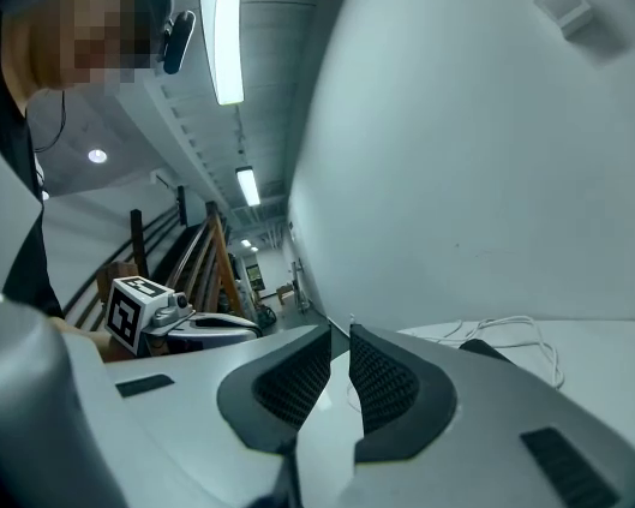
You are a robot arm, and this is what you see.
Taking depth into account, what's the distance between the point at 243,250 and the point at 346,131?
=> 409.8 cm
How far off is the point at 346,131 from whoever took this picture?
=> 80.8 cm
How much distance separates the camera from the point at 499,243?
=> 31.7 cm
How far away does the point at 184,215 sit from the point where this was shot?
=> 398.7 cm
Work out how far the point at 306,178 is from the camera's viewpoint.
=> 171.5 cm
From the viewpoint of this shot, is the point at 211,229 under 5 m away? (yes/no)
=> yes
